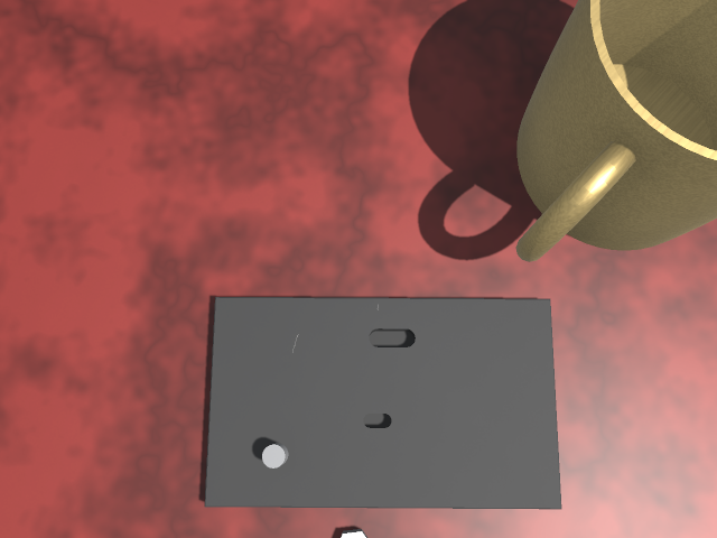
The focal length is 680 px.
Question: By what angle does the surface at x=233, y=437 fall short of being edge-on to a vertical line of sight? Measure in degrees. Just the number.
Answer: 90

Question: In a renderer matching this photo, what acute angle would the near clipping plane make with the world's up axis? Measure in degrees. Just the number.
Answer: 78

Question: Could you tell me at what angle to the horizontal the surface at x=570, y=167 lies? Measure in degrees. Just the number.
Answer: 89

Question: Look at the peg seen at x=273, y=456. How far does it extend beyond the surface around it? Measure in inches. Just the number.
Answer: 0.5

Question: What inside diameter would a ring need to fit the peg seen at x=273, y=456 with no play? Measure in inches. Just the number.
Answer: 0.3

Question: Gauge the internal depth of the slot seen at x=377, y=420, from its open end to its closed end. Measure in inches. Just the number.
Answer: 0.3

